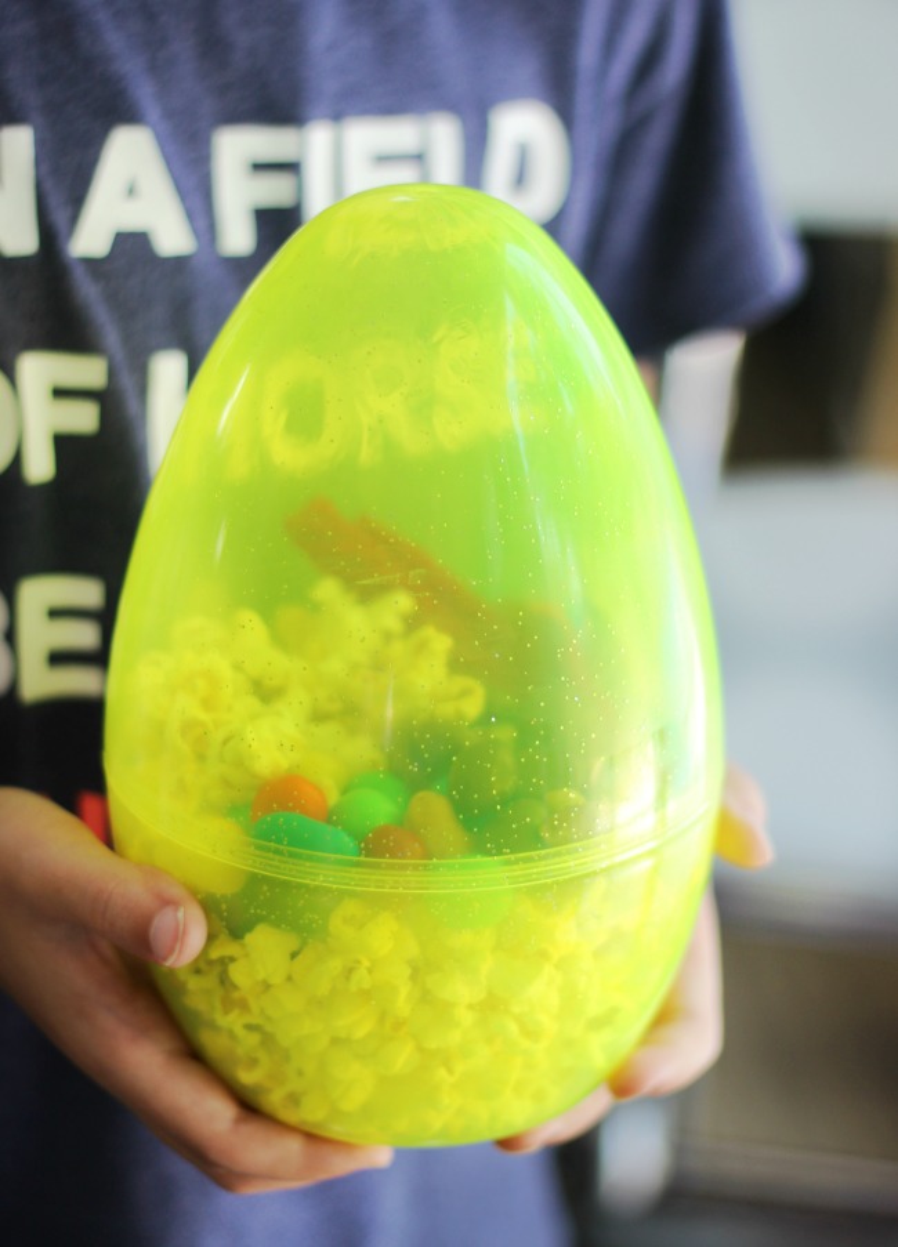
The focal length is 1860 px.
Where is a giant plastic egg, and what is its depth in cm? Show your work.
Location: (416, 684)
Endpoints: (409, 187), (423, 1139)
Size in pixels = sqrt((423 - 409)**2 + (1139 - 187)**2) = 952 px
Real size ~ 20.3 cm
Depth = focal length * real size / size in pixels = 1860 * 20.3 / 952 = 39.7 cm
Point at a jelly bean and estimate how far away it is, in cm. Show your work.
Location: (304, 834)
Endpoints: (254, 823), (358, 847)
Size in pixels = sqrt((358 - 254)**2 + (847 - 823)**2) = 107 px
Real size ~ 2.2 cm
Depth = focal length * real size / size in pixels = 1860 * 2.2 / 107 = 38.2 cm
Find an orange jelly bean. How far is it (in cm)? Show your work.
Location: (290, 798)
Endpoints: (256, 797), (326, 800)
Size in pixels = sqrt((326 - 256)**2 + (800 - 797)**2) = 70 px
Real size ~ 1.5 cm
Depth = focal length * real size / size in pixels = 1860 * 1.5 / 70 = 39.9 cm
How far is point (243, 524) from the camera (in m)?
0.397
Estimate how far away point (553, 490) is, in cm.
39.6
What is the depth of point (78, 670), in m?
0.500
